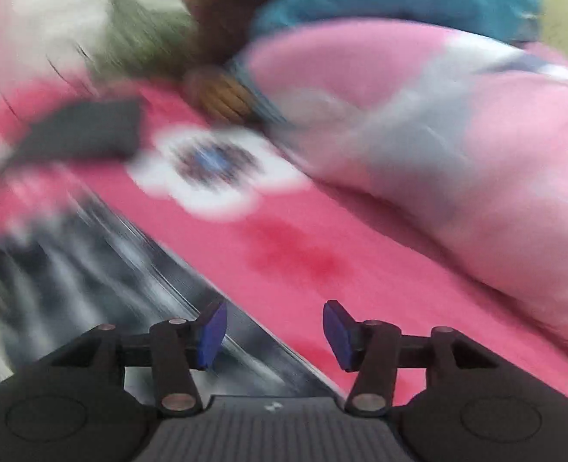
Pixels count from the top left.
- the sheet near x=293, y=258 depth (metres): 0.354
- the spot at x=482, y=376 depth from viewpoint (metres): 0.062
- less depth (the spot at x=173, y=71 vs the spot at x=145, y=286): spot at x=145, y=286
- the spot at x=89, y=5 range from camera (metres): 0.677
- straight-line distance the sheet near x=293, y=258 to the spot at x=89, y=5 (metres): 0.989
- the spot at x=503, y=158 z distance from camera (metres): 0.249
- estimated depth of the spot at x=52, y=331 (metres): 0.217
